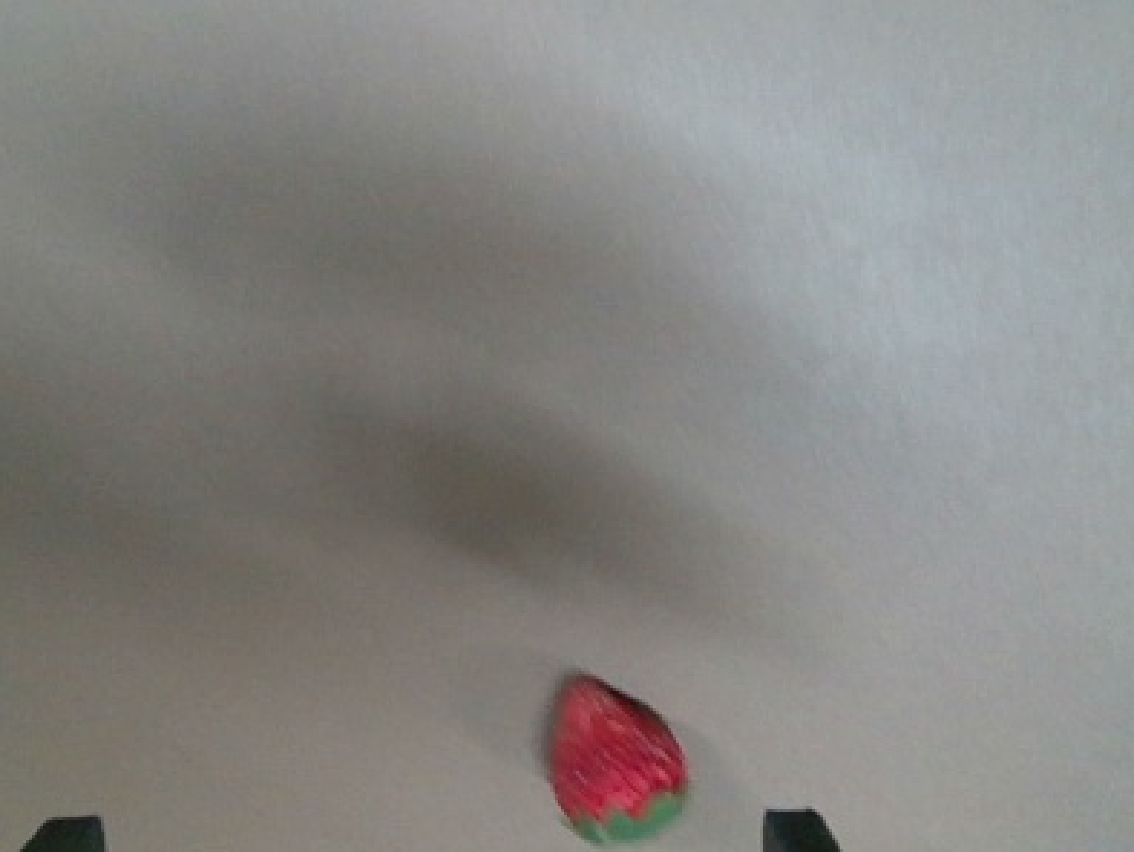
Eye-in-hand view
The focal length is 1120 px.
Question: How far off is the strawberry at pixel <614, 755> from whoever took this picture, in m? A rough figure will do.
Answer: 0.25 m.

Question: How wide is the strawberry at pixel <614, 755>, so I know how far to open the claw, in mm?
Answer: 31 mm.

